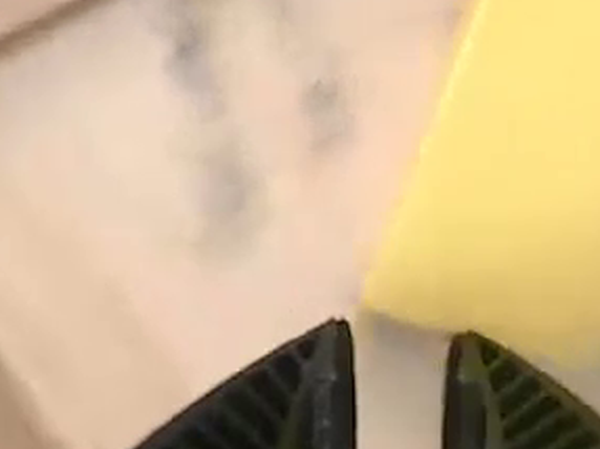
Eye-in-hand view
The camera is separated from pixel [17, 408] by 14.2 centimeters.
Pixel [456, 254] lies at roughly 12.6 centimeters from the camera.
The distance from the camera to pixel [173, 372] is 13.7 centimeters.
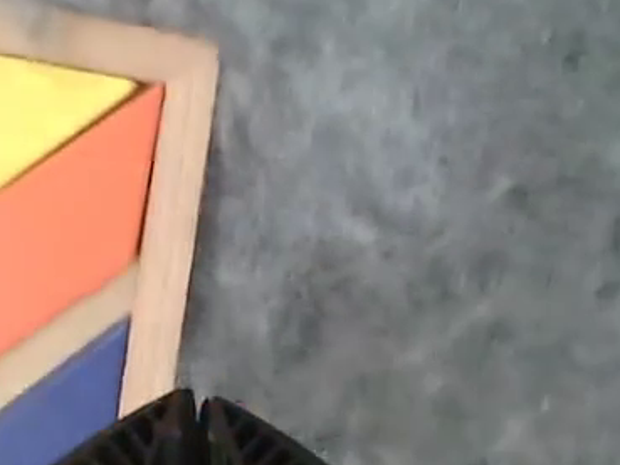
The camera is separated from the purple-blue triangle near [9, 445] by 15.0 centimeters.
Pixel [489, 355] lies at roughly 18.1 centimeters from the camera.
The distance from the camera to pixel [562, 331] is 18.5 centimeters.
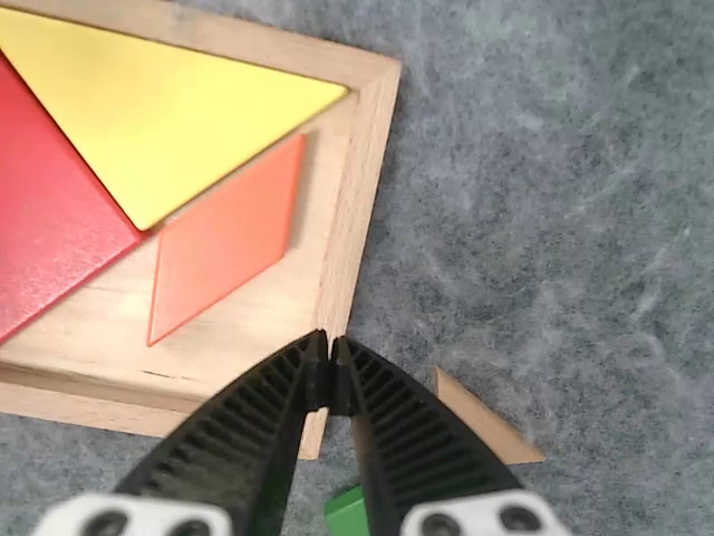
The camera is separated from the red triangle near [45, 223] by 14.3 centimeters.
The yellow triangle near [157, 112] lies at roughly 14.1 centimeters from the camera.
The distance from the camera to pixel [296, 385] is 10.8 centimeters.
